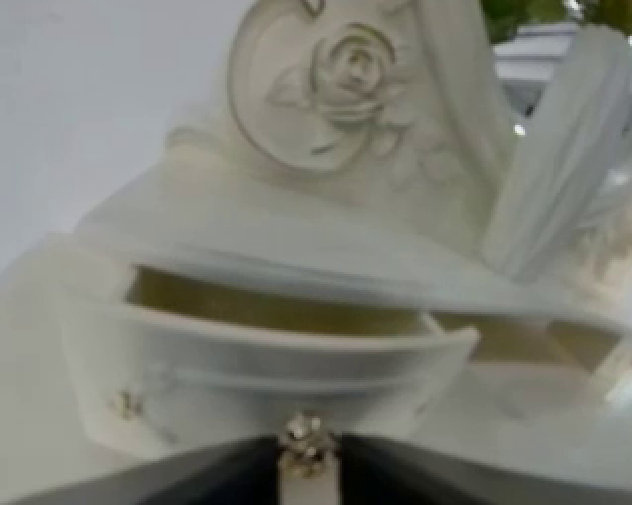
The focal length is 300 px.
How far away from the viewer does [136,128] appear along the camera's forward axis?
20.9 cm

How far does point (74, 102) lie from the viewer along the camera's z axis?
0.189m

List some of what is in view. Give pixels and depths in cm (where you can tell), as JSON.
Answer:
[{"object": "small shiny knob", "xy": [307, 442]}, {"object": "carved rose scroll", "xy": [330, 78], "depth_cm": 18.8}]

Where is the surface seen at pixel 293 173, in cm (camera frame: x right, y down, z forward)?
(-1.7, -5.9, 22.4)

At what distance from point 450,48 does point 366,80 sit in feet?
0.255

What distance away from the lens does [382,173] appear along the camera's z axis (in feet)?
0.806

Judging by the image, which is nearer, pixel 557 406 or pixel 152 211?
pixel 152 211

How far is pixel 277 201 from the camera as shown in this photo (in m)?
0.206

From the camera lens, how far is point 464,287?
0.549 feet

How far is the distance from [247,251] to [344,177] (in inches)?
5.58

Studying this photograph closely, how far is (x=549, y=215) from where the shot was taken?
0.184m

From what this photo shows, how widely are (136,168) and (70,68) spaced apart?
9.9 cm

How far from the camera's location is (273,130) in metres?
0.206

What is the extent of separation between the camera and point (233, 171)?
21.4cm

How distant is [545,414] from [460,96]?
0.302m

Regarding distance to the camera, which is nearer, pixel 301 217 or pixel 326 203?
pixel 301 217

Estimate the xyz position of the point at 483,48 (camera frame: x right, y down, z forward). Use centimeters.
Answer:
(13.0, -16.1, 19.8)

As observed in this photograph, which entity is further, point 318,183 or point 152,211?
point 318,183
